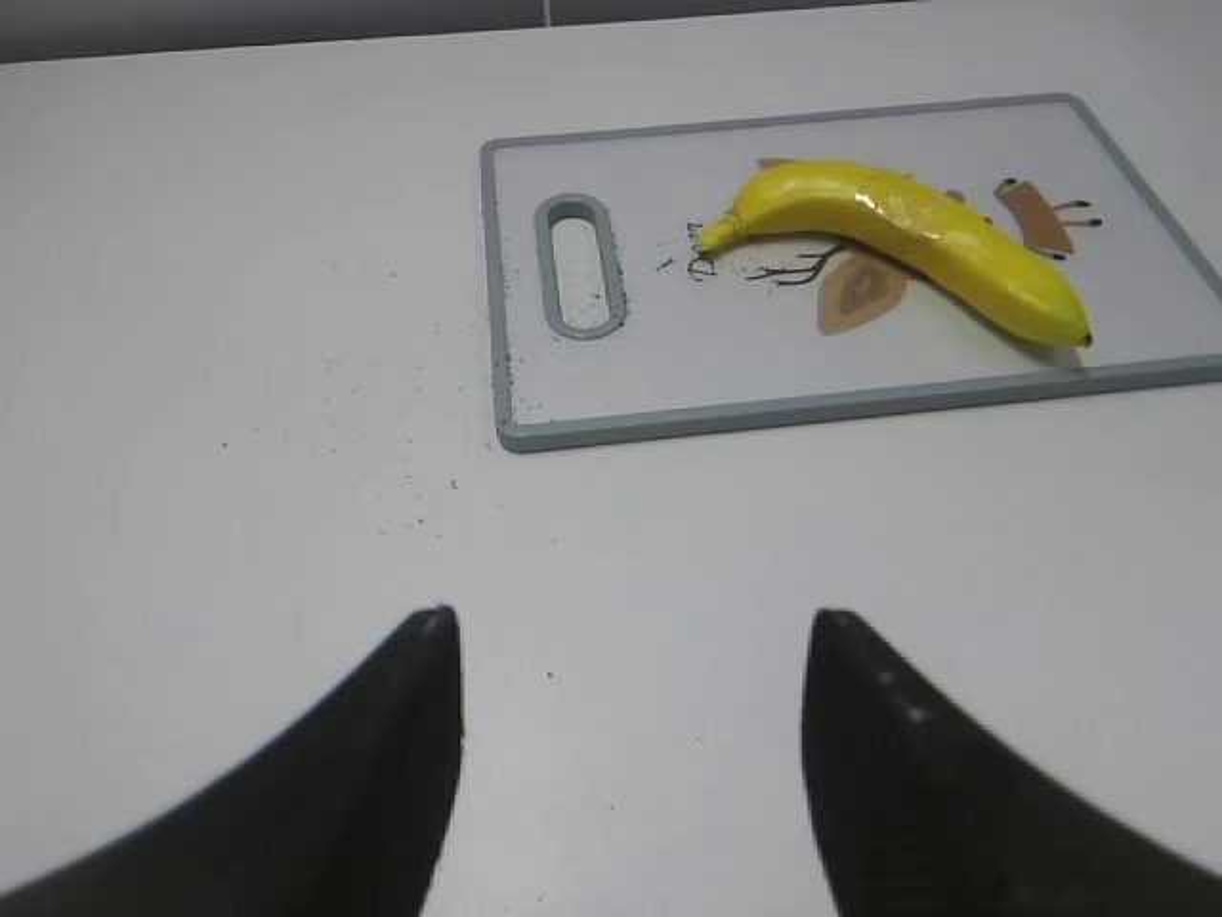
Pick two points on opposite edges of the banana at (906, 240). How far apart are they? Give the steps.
Real size ≈ 16.0 cm
Edges: (737, 196), (1069, 284)
Size in pixels = sqrt((1069 - 737)^2 + (284 - 196)^2) = 343 px
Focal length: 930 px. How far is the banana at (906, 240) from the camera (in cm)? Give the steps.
Depth = focal length * real size / size in pixels = 930 * 16.0 / 343 = 43.4 cm
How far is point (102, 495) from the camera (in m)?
0.41
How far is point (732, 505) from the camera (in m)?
0.40
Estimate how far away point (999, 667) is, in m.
0.35
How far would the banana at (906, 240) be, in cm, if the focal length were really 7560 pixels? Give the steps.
Depth = focal length * real size / size in pixels = 7560 * 16.0 / 343 = 352.7 cm
